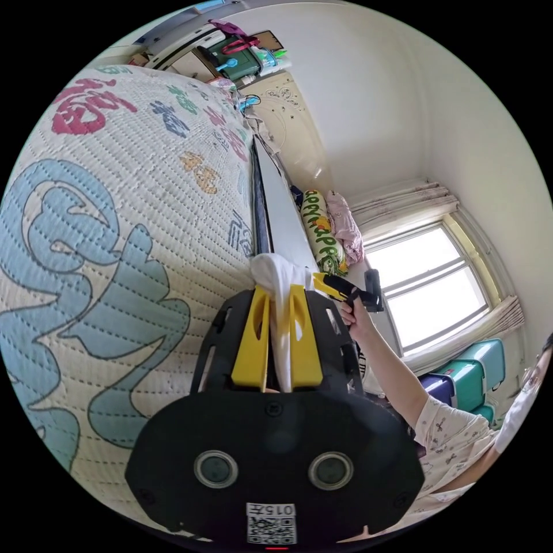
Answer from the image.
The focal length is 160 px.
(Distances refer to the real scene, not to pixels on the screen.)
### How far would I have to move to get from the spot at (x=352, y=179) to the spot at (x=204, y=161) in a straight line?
around 259.3 cm

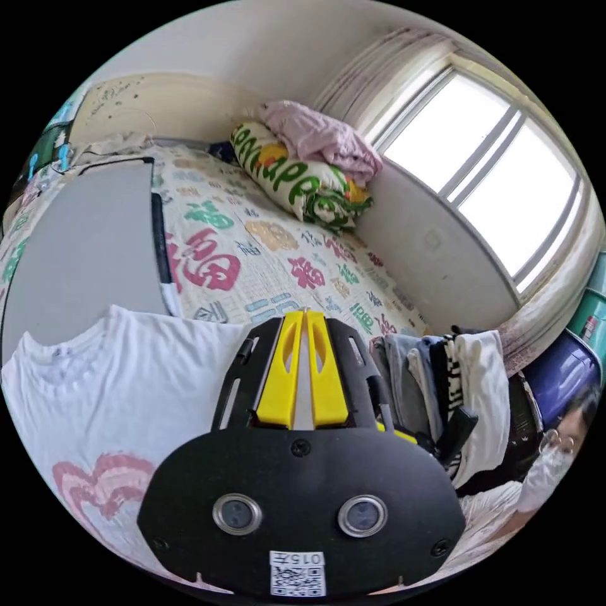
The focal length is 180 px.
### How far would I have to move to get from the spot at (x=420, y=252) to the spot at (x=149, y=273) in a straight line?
around 124.3 cm

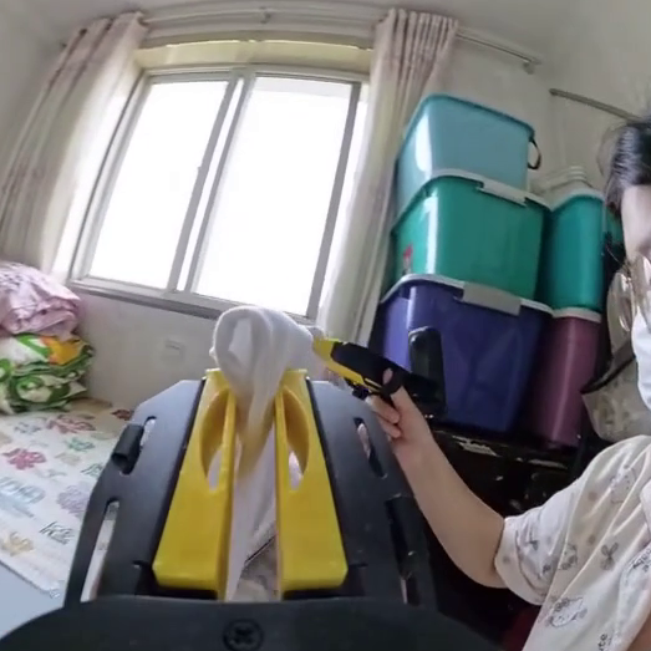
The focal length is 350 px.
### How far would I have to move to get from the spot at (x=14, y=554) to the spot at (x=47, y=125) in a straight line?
around 231.0 cm

